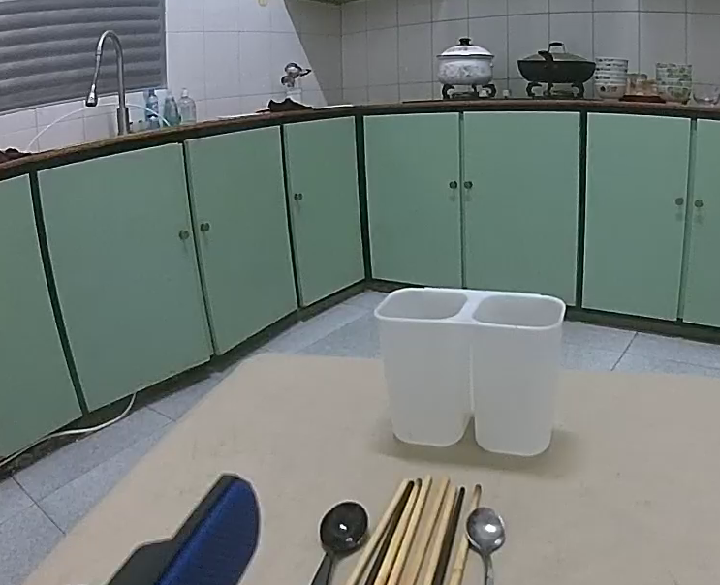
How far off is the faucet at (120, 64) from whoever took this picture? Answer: ~1.90 metres.
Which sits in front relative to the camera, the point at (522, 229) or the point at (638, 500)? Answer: The point at (638, 500).
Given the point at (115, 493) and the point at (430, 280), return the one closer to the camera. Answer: The point at (115, 493).
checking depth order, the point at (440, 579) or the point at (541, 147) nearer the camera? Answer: The point at (440, 579).
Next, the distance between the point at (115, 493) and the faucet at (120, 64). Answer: ~1.85 metres.
